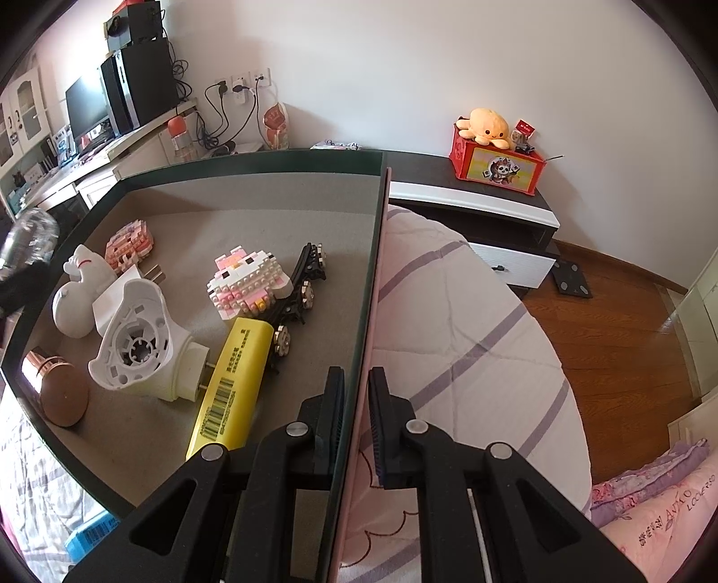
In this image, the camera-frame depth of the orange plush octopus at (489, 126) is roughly 692 millimeters.
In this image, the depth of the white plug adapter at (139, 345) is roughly 107 millimeters.
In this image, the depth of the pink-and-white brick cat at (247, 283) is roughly 137 millimeters.
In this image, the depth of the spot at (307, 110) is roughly 902 millimeters.
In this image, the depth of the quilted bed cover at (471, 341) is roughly 149 millimeters.
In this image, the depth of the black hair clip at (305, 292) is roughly 151 millimeters.
